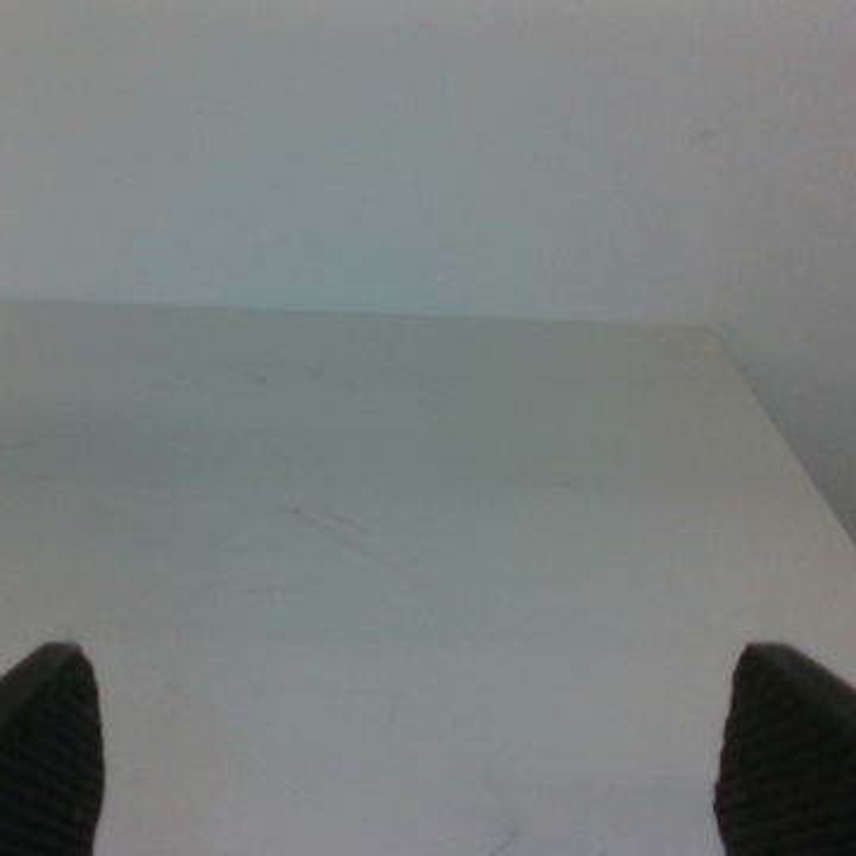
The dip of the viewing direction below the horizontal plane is 27 degrees.
